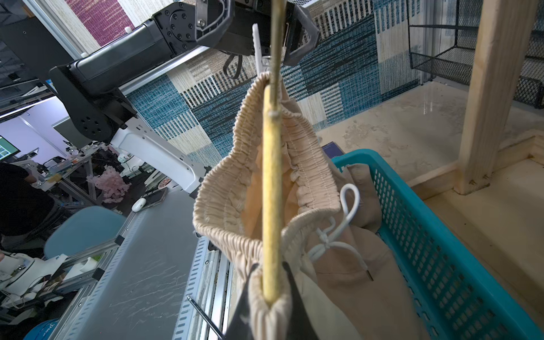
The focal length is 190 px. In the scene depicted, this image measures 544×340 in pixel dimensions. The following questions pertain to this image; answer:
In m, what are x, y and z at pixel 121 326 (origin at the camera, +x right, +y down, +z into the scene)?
(-0.352, 0.352, 0.457)

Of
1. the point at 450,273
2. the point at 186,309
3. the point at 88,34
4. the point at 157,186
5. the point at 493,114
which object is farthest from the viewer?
the point at 157,186

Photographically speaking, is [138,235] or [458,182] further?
[138,235]

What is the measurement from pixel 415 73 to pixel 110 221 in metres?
1.840

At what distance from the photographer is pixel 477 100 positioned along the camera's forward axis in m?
0.249

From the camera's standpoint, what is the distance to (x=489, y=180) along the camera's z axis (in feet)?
1.084

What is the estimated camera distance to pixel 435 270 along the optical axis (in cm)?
24.5

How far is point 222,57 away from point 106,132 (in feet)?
1.370

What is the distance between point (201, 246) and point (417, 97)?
0.786m

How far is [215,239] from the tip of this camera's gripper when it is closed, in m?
0.034

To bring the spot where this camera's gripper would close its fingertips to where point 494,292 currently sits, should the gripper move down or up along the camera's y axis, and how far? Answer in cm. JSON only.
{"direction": "down", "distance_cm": 5.6}

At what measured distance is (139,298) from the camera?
0.496m

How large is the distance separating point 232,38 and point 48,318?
1.158m

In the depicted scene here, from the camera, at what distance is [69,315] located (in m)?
0.563

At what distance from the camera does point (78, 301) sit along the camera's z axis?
591 mm

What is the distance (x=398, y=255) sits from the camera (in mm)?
322

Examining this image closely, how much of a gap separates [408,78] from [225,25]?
76.2 cm

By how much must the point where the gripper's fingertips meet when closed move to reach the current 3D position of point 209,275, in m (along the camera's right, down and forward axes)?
(-0.144, 0.189, 0.365)

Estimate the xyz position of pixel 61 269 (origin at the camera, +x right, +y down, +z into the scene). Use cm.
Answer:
(-81.5, 36.7, 74.8)

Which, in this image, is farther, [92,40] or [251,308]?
[92,40]

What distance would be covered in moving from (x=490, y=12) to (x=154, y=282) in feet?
2.508

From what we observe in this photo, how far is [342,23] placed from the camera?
0.600m

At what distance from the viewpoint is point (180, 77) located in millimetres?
664

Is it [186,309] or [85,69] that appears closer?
[85,69]

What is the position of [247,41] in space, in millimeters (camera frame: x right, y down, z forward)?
(-29, -157, 255)

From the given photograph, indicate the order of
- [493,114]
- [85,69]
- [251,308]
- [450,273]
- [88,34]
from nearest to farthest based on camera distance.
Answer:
[251,308] → [450,273] → [493,114] → [85,69] → [88,34]

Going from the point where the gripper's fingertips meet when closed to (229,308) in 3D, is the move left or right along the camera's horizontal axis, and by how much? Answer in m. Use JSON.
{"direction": "left", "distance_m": 0.081}
